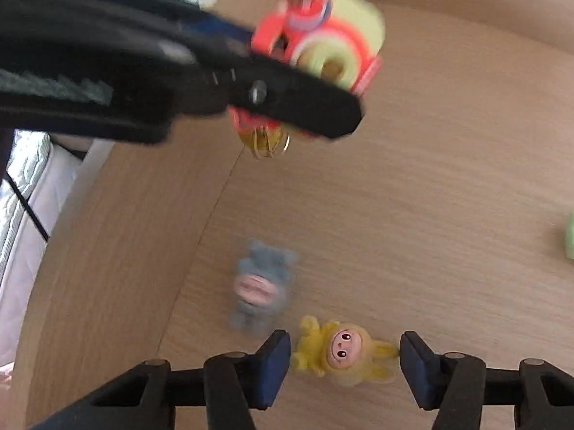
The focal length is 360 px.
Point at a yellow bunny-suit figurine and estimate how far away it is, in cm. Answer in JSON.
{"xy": [342, 351], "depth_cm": 13.4}
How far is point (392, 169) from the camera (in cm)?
20.1
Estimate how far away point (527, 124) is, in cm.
20.4
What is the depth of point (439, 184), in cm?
19.6
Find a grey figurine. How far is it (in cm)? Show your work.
Position in the image: (264, 278)
Endpoints: (252, 332), (270, 247)
Size in pixels = √((270 - 252)² + (332 - 247)²) = 87 px
Physical size ≈ 4.5 cm
Distance = focal length · physical size / size in pixels = 360 · 4.5 / 87 = 18.6 cm
